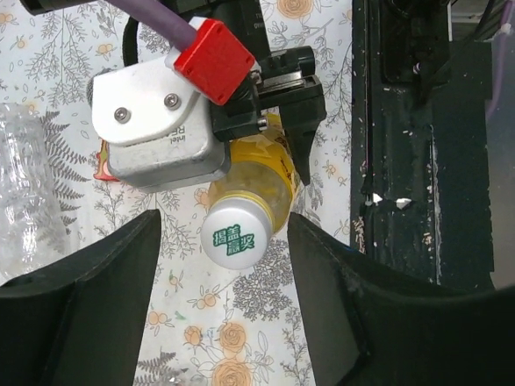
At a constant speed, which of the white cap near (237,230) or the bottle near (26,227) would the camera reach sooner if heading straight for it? The white cap.
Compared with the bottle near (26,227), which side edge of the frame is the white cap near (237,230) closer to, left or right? Right.
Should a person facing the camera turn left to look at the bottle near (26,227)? No.
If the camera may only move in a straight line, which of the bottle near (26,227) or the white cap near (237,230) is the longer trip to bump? The bottle.
